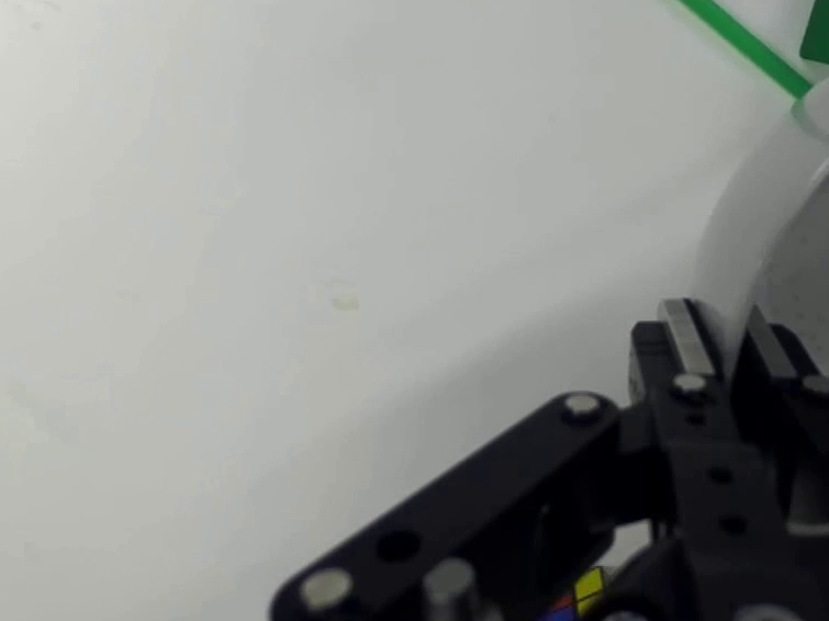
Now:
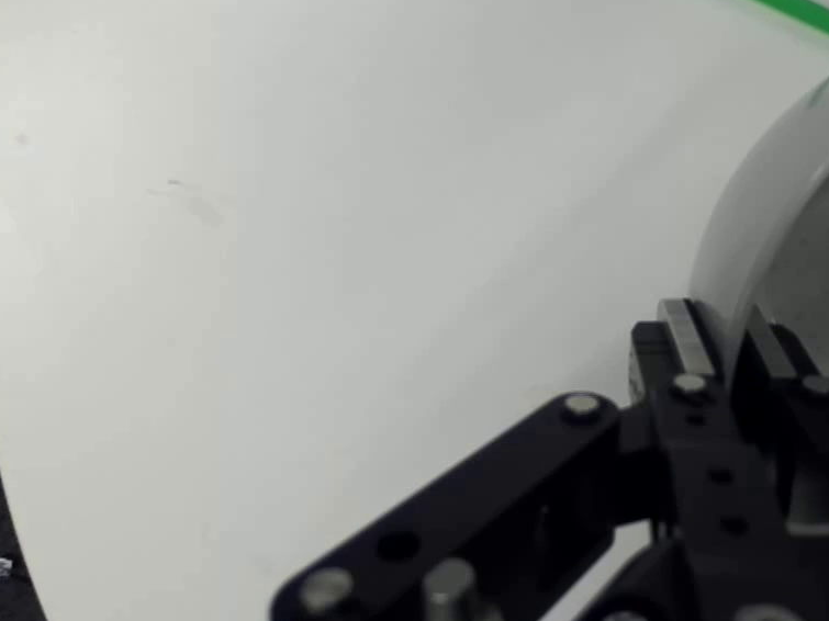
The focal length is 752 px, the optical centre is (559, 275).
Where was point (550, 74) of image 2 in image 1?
out of view
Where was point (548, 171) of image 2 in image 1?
[390, 65]
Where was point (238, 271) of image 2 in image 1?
[50, 83]
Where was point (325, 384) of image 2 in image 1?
[121, 223]
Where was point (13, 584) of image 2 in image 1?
out of view
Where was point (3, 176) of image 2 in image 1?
out of view
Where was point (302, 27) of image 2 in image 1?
out of view
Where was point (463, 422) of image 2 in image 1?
[257, 297]
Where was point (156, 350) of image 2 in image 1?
out of view
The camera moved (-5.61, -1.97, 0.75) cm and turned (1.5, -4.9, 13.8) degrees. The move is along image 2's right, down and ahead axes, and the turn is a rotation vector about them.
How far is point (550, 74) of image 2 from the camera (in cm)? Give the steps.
Same point in image 1: out of view, so can't triangulate
Estimated depth ≈ 29.7 cm
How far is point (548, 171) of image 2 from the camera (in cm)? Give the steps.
Same point in image 1: (390, 65)
Lens distortion: small
Without the rotation = (390, 65) rotated by (-1.5, 4.9, -13.8) degrees = (415, 127)
Shift in x = 415 - 548 = -133 px
Pixels from centre = 415 - 559 = -144 px
Depth = (focal length · move right - pixels from centre · move ahead) / shift = (752 · (-5.61) - (-144) · 0.75) / (-133) = (-4218.72 - (-108)) / (-133) = -4110.72 / (-133) = 30.9 cm
